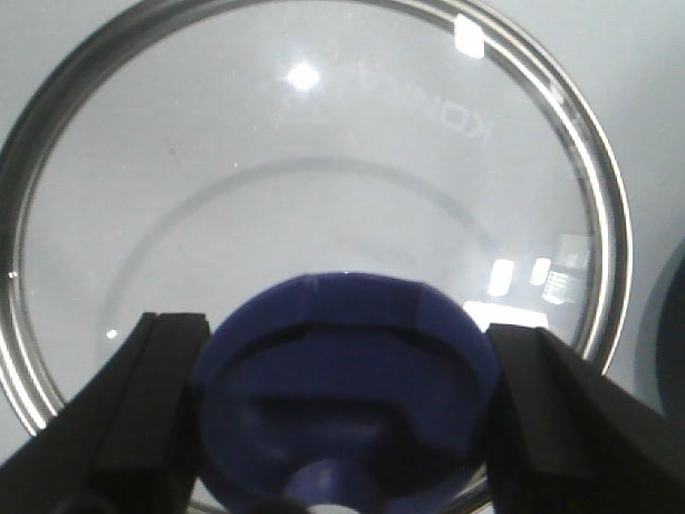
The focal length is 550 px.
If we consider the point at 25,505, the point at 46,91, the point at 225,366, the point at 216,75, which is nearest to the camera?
the point at 25,505

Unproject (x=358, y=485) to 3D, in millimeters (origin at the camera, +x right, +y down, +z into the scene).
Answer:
(3, 36, 89)

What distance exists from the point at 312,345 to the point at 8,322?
105 mm

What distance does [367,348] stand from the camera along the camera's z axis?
0.087 m

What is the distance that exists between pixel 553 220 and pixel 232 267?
0.127 meters

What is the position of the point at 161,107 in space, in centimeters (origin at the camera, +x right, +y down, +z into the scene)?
(-6.6, -5.4, 19.8)

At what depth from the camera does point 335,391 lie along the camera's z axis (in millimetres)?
89

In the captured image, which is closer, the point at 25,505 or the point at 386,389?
the point at 25,505

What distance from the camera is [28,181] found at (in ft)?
0.497

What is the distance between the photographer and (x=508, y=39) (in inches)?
6.41

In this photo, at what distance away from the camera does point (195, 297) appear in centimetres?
21.4

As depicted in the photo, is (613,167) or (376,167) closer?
(613,167)

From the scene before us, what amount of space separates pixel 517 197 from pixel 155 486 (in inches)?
6.89

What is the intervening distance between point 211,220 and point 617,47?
0.543 feet

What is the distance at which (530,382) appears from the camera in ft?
0.305

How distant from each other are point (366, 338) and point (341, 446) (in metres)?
0.019

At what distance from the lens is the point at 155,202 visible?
205 mm

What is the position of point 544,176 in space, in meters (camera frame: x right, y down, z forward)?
(0.078, -0.031, 0.212)

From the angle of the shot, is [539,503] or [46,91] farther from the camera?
[46,91]

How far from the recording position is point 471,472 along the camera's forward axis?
9.7 centimetres

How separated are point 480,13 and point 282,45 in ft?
0.232

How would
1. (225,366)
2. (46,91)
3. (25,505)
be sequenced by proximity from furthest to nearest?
(46,91), (225,366), (25,505)

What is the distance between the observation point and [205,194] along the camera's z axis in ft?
0.676
